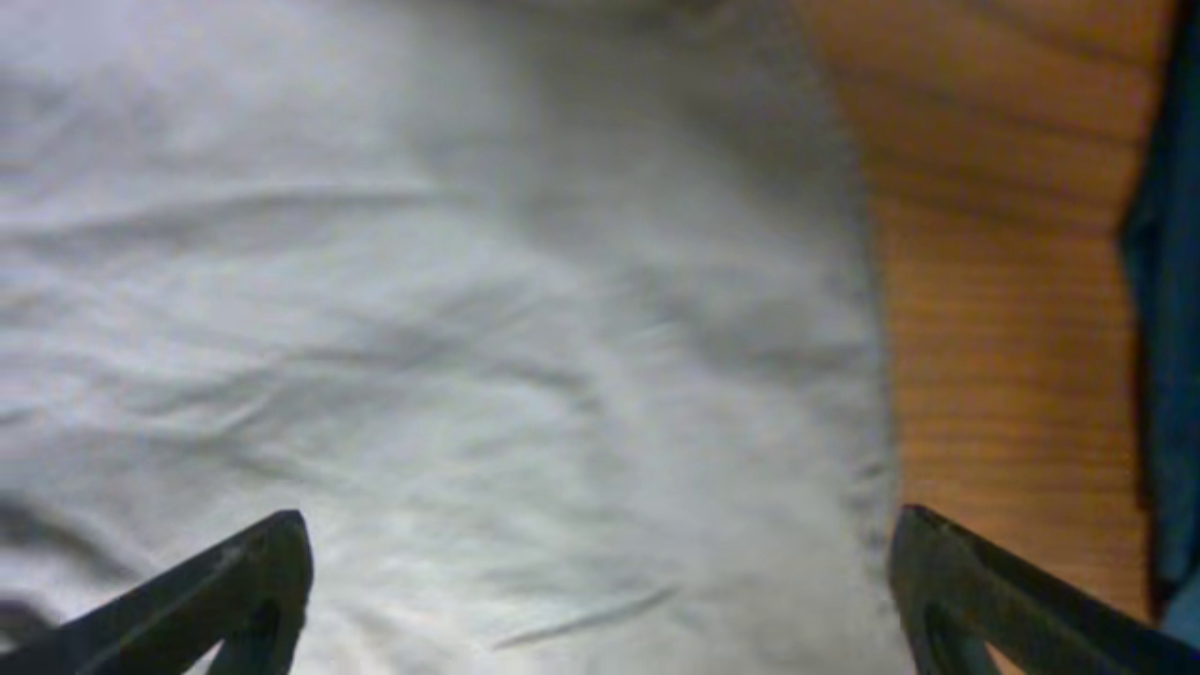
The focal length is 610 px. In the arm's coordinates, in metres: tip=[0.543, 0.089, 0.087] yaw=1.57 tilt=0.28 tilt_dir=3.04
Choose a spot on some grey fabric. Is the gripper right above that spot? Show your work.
Grey fabric: pixel (439, 289)
Spot straight below the gripper: (586, 402)
Error right in the image ≈ -0.044 m
Error up in the image ≈ 0.035 m
Image right, in the arm's axes = (cos(yaw), sin(yaw)) = (cos(1.57), sin(1.57)) = (0.001, 1.000)
Image up, in the arm's axes = (-sin(yaw), cos(yaw)) = (-1.000, 0.001)
Move = error right · image right + error up · image up = -0.044 · (0.001, 1.000) + 0.035 · (-1.000, 0.001) = (-0.035, -0.044) m
Goal = tip + move = (0.543, 0.089) + (-0.035, -0.044) = (0.508, 0.045) m
Length of the move = √((-0.035)² + (-0.044)²) = 0.056 m
Lined up (within 0.02 m)? 0.056 ≥ 0.02, so no
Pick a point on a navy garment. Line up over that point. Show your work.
Navy garment: pixel (1159, 242)
Spot straight below the gripper: (586, 402)
Error right in the image ≈ 0.169 m
Error up in the image ≈ 0.050 m
Image right, in the arm's axes = (cos(yaw), sin(yaw)) = (cos(1.57), sin(1.57)) = (0.001, 1.000)
Image up, in the arm's axes = (-sin(yaw), cos(yaw)) = (-1.000, 0.001)
Move = error right · image right + error up · image up = 0.169 · (0.001, 1.000) + 0.050 · (-1.000, 0.001) = (-0.050, 0.169) m
Goal = tip + move = (0.543, 0.089) + (-0.050, 0.169) = (0.493, 0.258) m
Length of the move = √((-0.050)² + 0.169²) = 0.176 m
Lined up to begin with (within 0.02 m)? 0.176 ≥ 0.02, so no
